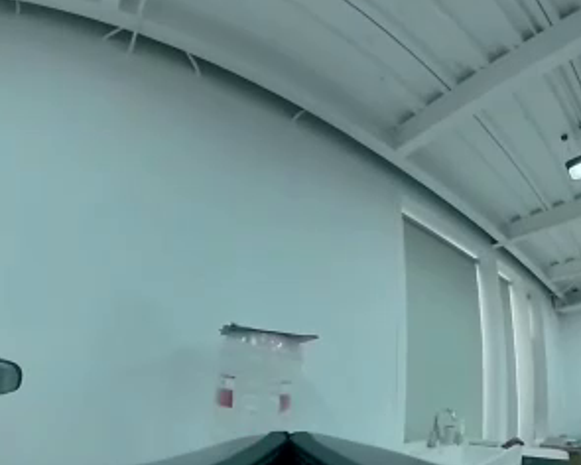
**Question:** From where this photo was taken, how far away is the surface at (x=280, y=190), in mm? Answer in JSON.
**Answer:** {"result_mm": 1586}

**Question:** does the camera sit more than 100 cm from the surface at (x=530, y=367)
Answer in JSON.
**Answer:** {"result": true}

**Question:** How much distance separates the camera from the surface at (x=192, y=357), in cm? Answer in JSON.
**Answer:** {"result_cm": 103.0}

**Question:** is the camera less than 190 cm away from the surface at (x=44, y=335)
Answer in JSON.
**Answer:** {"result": true}

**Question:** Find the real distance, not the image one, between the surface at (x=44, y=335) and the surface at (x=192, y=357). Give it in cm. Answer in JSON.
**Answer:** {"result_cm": 54.1}

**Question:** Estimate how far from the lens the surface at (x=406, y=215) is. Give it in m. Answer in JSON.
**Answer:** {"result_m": 2.251}

